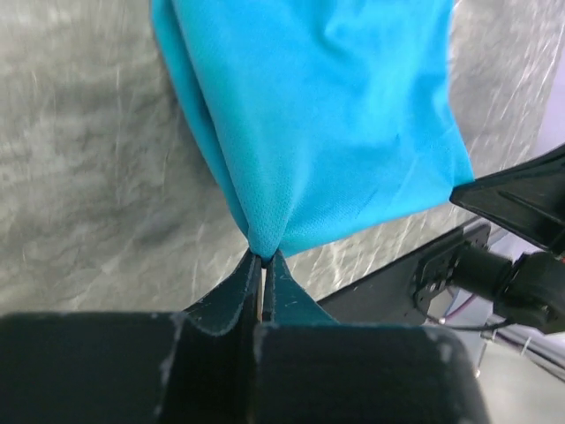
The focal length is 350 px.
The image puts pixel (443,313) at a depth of 52.0 cm.
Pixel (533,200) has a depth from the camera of 25.5 cm.
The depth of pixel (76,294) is 17.1 cm.
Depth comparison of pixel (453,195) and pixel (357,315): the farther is pixel (357,315).
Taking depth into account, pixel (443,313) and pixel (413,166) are 35.9 cm apart.
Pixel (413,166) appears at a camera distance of 25.1 cm.
